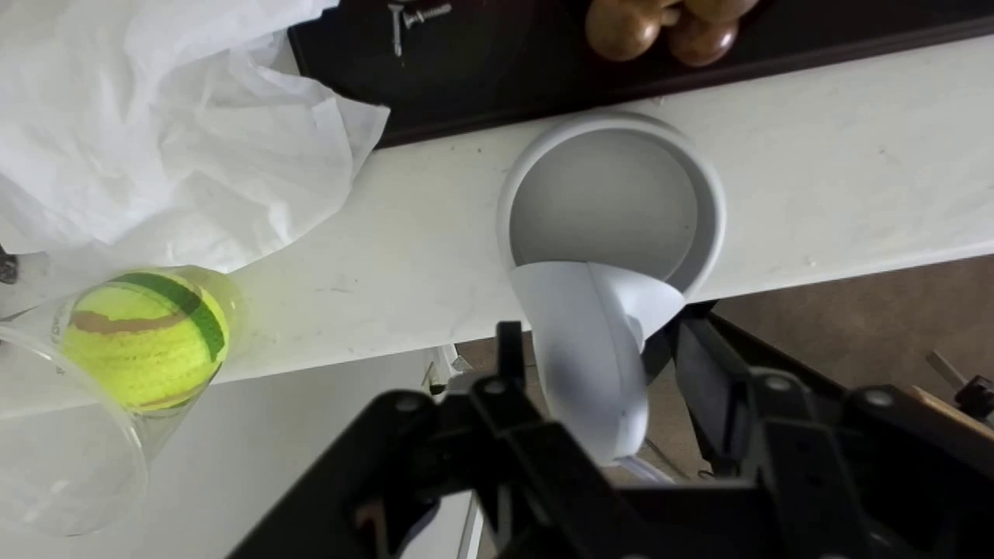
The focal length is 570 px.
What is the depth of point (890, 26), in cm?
19.9
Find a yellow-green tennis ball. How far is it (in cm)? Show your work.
Pixel: (146, 338)
Endpoints: (96, 287), (204, 384)
Apparent size = sqrt((204 - 96)^2 + (384 - 287)^2) = 145 px
Actual size ≈ 5.9 cm
Depth = focal length * actual size / apparent size = 570 * 5.9 / 145 = 23.2 cm
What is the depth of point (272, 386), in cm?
82.4
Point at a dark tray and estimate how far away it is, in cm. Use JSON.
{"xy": [498, 67], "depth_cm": 21.6}
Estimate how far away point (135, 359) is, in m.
0.230
